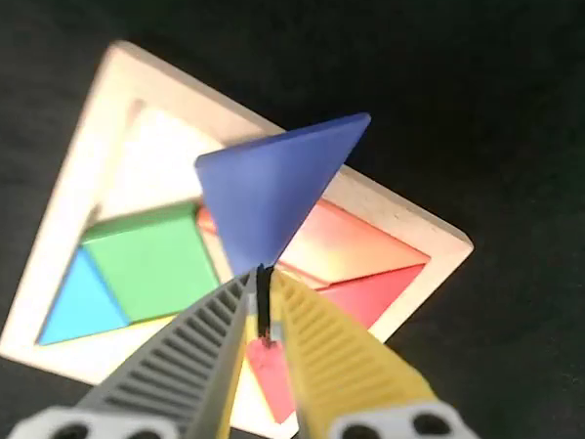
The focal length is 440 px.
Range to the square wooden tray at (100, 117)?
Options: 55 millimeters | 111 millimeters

111 millimeters

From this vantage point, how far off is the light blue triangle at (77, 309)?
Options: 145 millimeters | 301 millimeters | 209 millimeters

145 millimeters

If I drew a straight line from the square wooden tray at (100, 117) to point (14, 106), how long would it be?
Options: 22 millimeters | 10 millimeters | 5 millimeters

22 millimeters

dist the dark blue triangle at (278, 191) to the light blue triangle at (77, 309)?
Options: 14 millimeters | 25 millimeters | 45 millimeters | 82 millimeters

82 millimeters

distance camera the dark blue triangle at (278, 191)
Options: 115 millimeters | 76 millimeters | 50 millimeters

115 millimeters

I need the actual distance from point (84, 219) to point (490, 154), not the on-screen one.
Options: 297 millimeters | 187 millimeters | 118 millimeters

118 millimeters

